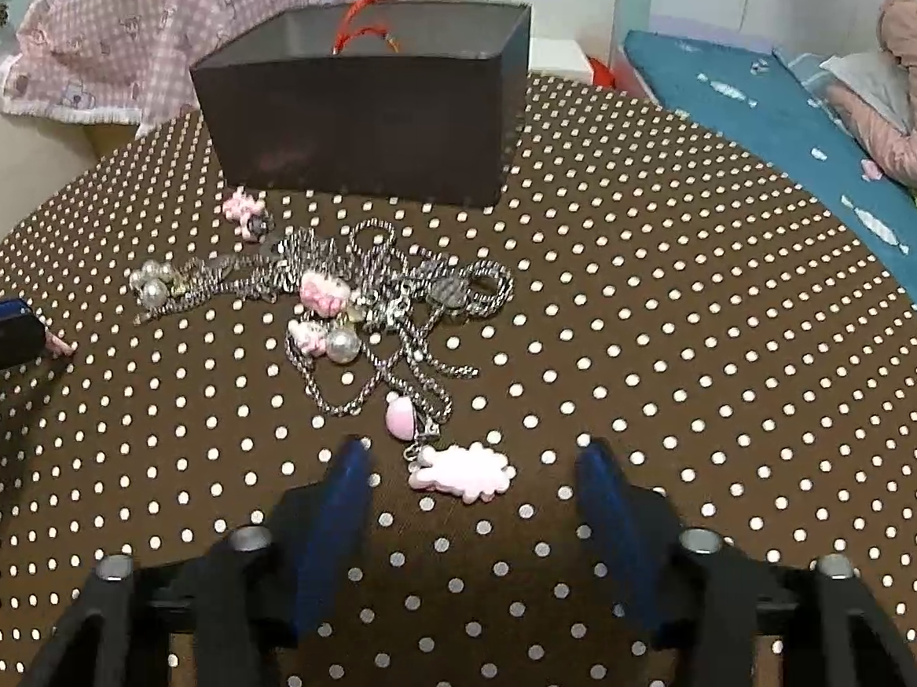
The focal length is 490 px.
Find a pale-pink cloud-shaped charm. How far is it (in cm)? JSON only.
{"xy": [475, 471], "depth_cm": 12.2}
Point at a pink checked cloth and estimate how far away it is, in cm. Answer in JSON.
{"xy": [113, 31], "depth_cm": 55.9}
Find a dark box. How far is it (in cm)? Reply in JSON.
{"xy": [423, 123], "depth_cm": 17.3}
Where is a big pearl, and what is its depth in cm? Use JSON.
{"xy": [340, 343], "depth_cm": 14.6}
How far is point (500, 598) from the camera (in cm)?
10.6
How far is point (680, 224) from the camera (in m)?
0.20
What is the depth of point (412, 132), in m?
0.18
